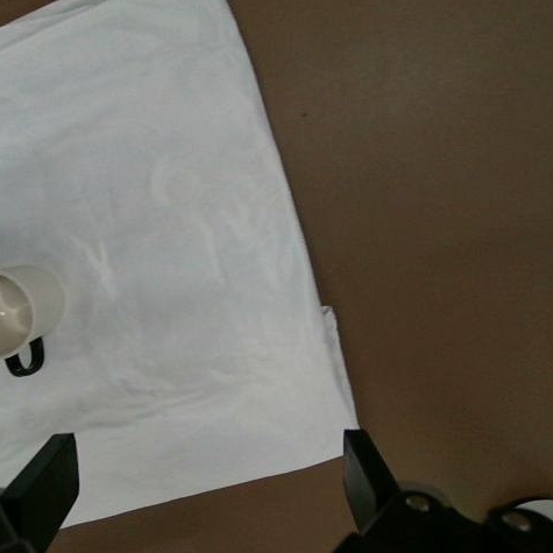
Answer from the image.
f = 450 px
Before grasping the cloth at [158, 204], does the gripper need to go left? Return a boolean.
True
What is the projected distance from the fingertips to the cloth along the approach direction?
About 15 inches.
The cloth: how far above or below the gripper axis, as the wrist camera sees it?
4 inches up.
